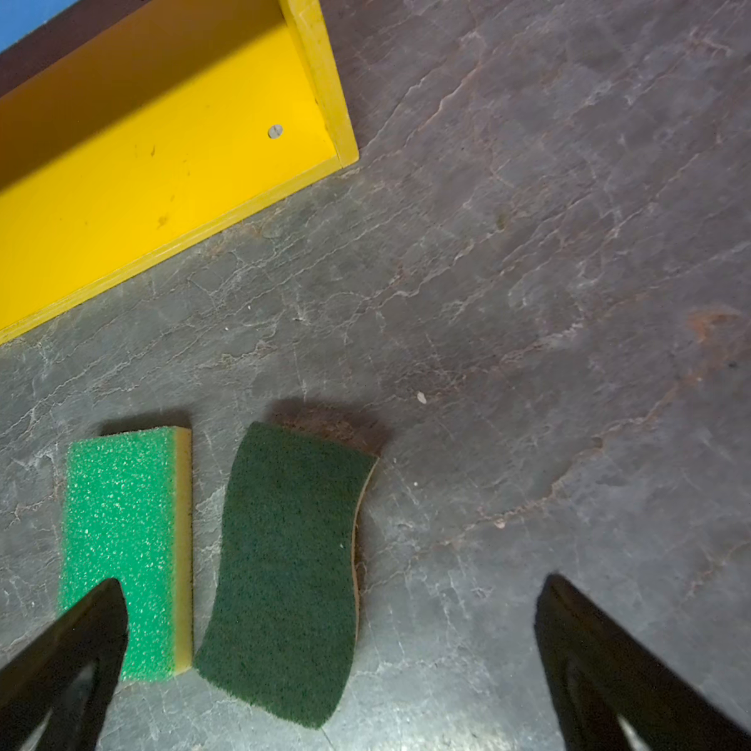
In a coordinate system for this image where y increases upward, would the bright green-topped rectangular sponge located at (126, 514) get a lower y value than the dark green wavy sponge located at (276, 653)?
No.
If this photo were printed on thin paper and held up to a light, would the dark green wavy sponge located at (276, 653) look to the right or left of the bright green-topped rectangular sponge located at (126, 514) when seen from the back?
Left.
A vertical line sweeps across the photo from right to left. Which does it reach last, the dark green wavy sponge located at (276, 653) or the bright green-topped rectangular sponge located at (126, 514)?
The bright green-topped rectangular sponge.
